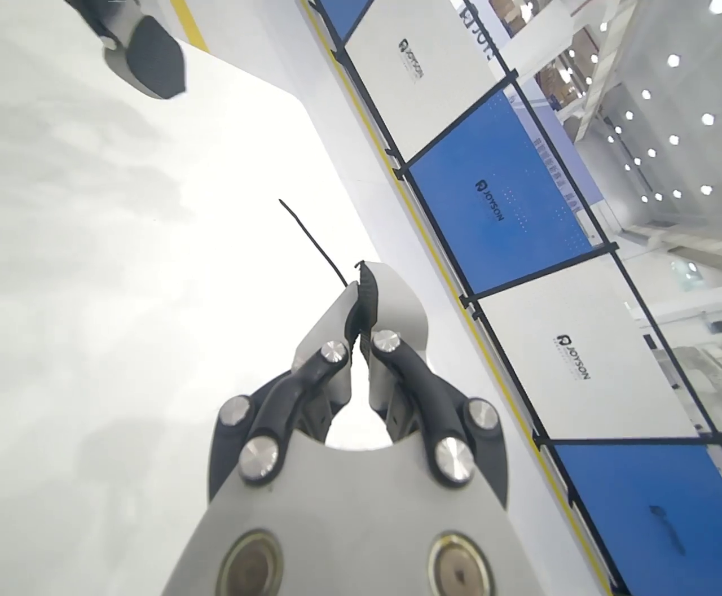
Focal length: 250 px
Input: Depth reading at the surface at (188,288) in m? Tell me briefly.
Output: Approximately 0.28 m.
Input: Is the surface at (585,92) at less than 6.8 m from the camera?
Output: yes
Input: Checking: how far is the surface at (455,245) from my camera right now in m? Tell me briefly.
Output: 2.01 m or so.
Input: So how far away from us is the surface at (624,132) in this picture in m? Tell me briefly.
Output: Maybe 3.90 m.
Input: What's the z-distance of the surface at (201,153) from the camera in m? Answer in a sentence.
Output: Its depth is about 0.34 m.
